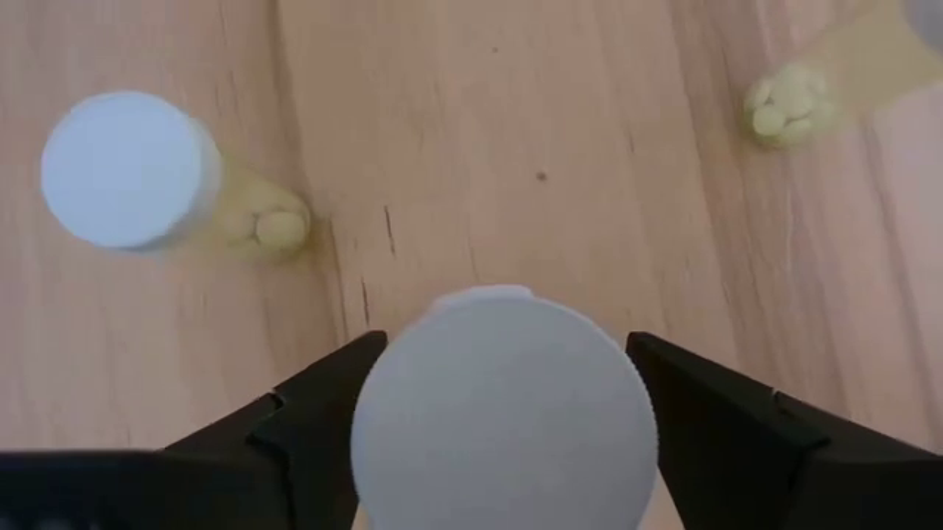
Using clock directions with 12 straight ahead, is the white cap seen at (133, 164) nearer 9 o'clock or 3 o'clock for someone behind the camera facing the same way?
9 o'clock
If a sheet were pulled sideways across the picture so it covered the white cap seen at (133, 164) before the bottle seen at (873, 59), which side would it come from, left or right?
left
If this photo were flipped upside down, would the white cap seen at (133, 164) appear below the bottle seen at (873, 59)?
no
Would the bottle seen at (873, 59) be cut away before the middle if you cropped the photo bit by bit from its left side?
no
